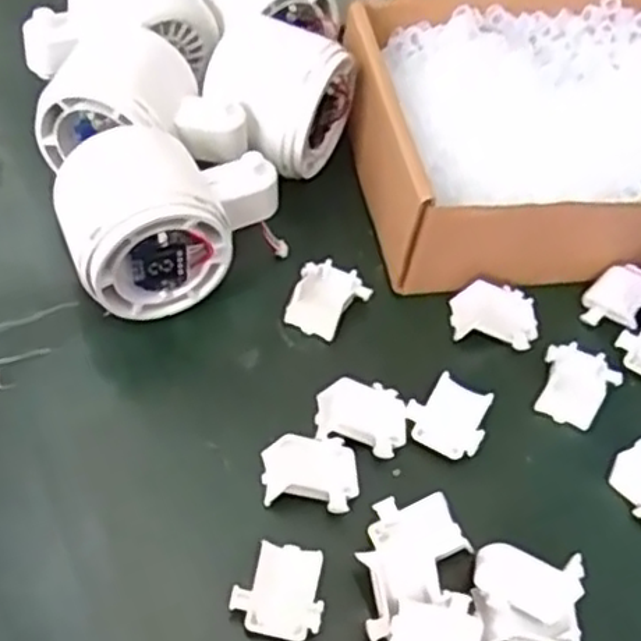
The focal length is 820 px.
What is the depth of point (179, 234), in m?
0.30
